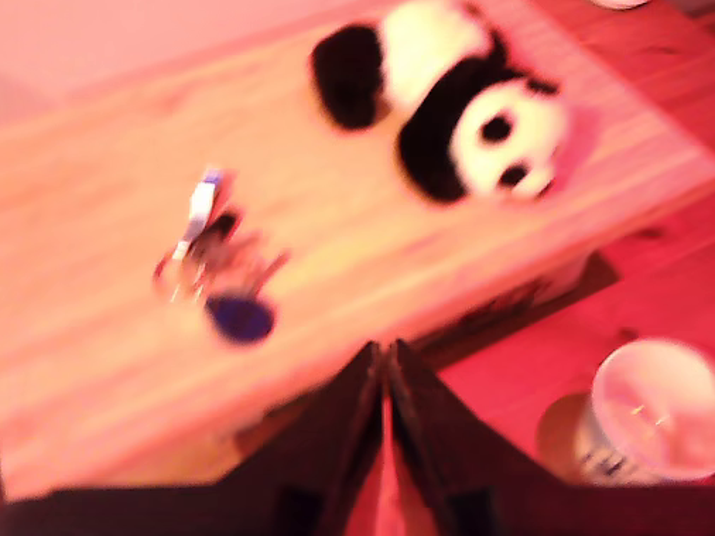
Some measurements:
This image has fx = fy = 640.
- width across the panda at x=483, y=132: 10 cm
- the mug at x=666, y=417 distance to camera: 42 cm
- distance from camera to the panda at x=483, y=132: 38 cm
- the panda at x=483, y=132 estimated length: 17 cm
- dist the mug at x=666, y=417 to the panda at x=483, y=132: 23 cm
